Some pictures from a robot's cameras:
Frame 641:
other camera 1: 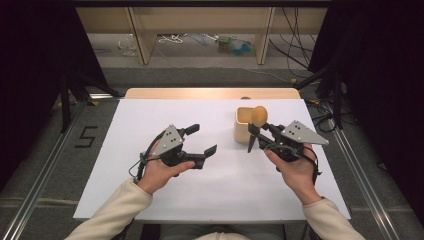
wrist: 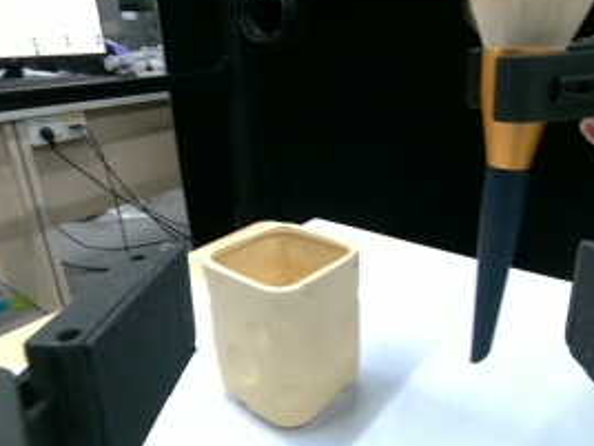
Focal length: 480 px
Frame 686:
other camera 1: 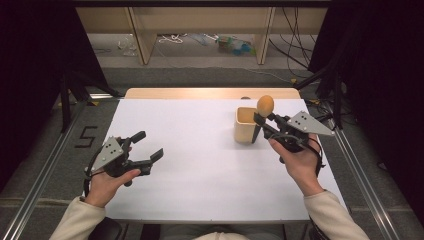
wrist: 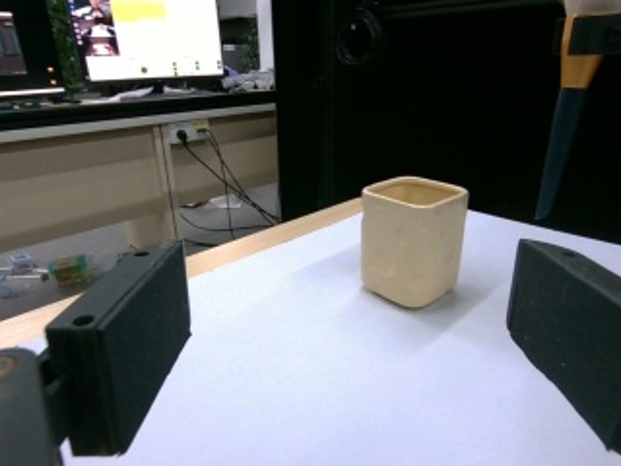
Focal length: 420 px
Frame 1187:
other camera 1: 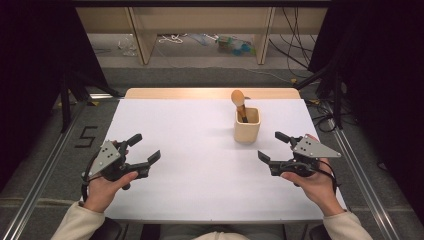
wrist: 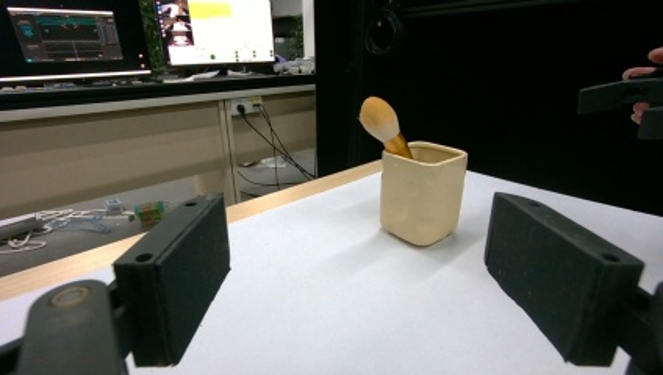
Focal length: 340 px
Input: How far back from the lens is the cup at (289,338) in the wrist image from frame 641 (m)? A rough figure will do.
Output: 0.28m, roughly.
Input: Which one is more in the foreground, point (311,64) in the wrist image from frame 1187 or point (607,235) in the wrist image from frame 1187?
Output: Point (607,235) in the wrist image from frame 1187 is nearer the lens.
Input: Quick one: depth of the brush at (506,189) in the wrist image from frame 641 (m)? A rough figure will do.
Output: Somewhere near 0.19m.
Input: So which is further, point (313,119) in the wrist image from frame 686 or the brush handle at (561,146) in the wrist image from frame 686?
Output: Point (313,119) in the wrist image from frame 686 is the farther one.
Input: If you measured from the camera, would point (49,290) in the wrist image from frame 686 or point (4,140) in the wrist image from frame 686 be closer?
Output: It looks like point (4,140) in the wrist image from frame 686 is nearer.
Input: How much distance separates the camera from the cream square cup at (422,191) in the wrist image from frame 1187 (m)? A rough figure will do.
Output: Its depth is about 0.38m.
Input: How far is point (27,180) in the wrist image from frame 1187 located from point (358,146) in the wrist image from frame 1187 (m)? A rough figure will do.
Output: They're about 1.30m apart.
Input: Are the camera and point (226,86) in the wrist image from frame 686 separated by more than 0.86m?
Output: Yes.
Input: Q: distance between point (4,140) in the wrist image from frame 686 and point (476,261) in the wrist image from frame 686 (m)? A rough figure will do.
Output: Straight line: 1.27m.
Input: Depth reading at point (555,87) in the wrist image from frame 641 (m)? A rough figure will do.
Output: Looks like 0.16m.
